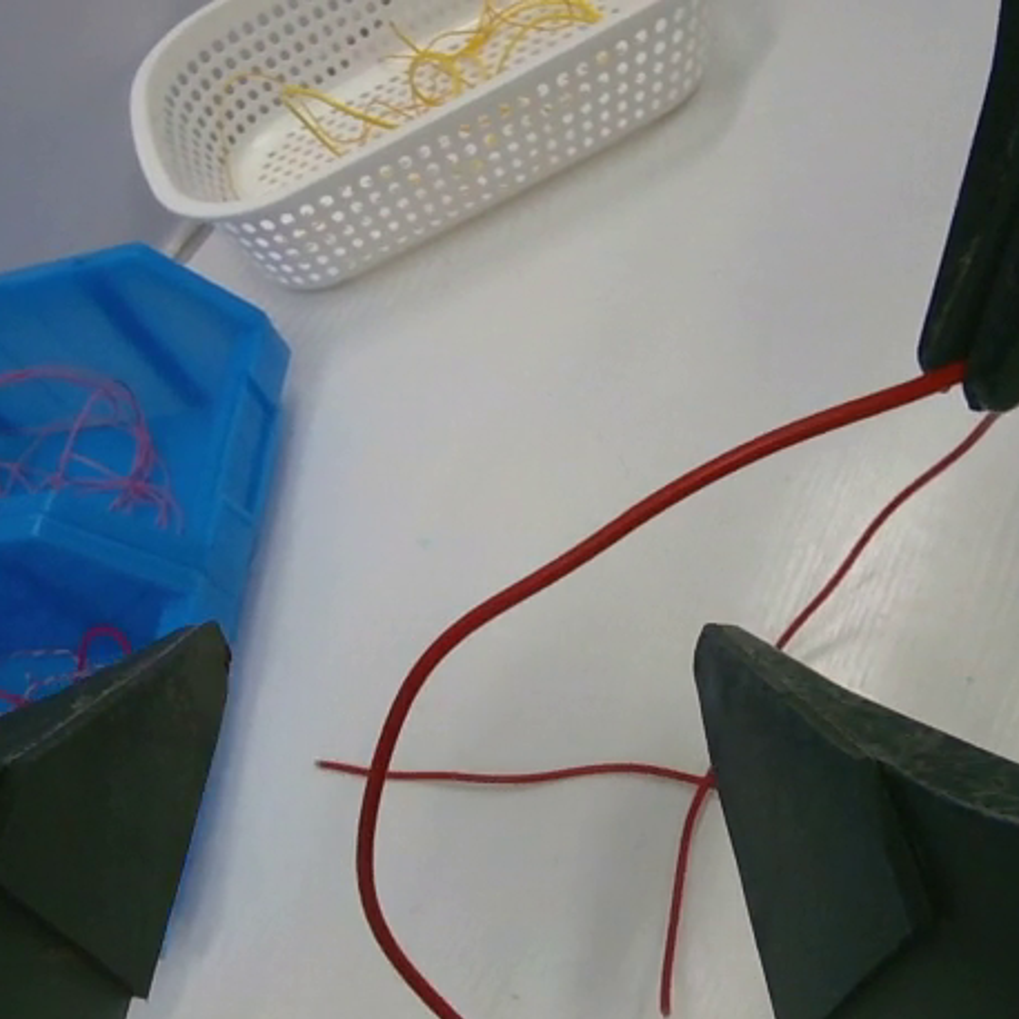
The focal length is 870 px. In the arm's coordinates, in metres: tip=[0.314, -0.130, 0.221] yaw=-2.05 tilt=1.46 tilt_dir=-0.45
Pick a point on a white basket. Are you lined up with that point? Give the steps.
White basket: at (488, 156)
Spot straight below the gripper: (661, 881)
Gap right in the picture ≈ -0.044 m
Gap up in the picture ≈ 0.368 m
Picture right, in the arm's axes = (cos(yaw), sin(yaw)) = (cos(-2.05), sin(-2.05)) = (-0.461, -0.887)
Picture up, in the arm's axes = (-sin(yaw), cos(yaw)) = (0.887, -0.461)
Move = gap right · picture right + gap up · picture up = -0.044 · (-0.461, -0.887) + 0.368 · (0.887, -0.461) = (0.347, -0.131) m
Target = tip + move = (0.314, -0.130) + (0.347, -0.131) = (0.661, -0.261) m
Distance to move = √(0.347² + (-0.131)²) = 0.371 m
Lined up (within 0.02 m)? 0.371 ≥ 0.02, so no
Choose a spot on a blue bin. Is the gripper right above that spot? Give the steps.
Blue bin: at (210, 543)
Spot straight below the gripper: (661, 881)
Gap right in the picture ≈ -0.175 m
Gap up in the picture ≈ 0.144 m
Picture right, in the arm's axes = (cos(yaw), sin(yaw)) = (cos(-2.05), sin(-2.05)) = (-0.461, -0.887)
Picture up, in the arm's axes = (-sin(yaw), cos(yaw)) = (0.887, -0.461)
Move = gap right · picture right + gap up · picture up = -0.175 · (-0.461, -0.887) + 0.144 · (0.887, -0.461) = (0.208, 0.089) m
Target = tip + move = (0.314, -0.130) + (0.208, 0.089) = (0.522, -0.041) m
Distance to move = √(0.208² + 0.089²) = 0.226 m
Lined up (within 0.02 m)? 0.226 ≥ 0.02, so no
